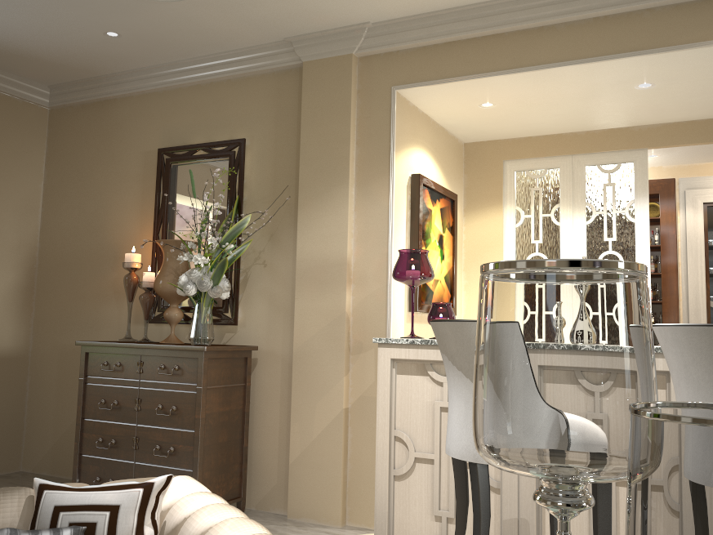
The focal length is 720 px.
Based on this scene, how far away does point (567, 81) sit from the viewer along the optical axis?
334 centimetres

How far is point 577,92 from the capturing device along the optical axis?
3.49 meters

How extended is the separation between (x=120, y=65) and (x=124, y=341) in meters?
1.59

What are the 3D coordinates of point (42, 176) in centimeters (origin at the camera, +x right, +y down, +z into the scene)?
(-199, -58, 452)

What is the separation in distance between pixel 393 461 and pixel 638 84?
2.05m

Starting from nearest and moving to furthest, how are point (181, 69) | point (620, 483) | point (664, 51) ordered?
point (620, 483)
point (664, 51)
point (181, 69)

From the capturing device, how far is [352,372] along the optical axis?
11.3 ft

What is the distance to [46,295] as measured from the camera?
14.5 feet

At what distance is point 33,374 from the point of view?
4.41 metres

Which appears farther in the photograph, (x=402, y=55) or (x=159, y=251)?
(x=159, y=251)

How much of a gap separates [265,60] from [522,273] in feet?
10.2

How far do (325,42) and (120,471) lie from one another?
233cm

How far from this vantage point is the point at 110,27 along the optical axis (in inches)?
140

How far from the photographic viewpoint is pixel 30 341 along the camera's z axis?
175 inches

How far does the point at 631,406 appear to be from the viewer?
0.85 m

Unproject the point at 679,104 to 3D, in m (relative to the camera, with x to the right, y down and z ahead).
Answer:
(1.62, -0.82, 3.63)

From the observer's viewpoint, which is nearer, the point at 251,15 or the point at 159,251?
the point at 251,15

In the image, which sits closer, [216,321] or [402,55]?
[402,55]

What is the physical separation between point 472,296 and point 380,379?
1.58 m

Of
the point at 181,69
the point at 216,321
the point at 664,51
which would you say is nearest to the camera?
the point at 664,51

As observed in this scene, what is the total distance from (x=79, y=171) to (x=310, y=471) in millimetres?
2358

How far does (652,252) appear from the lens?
5.51 meters

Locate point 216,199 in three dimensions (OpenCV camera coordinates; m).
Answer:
(-0.76, -0.37, 3.91)
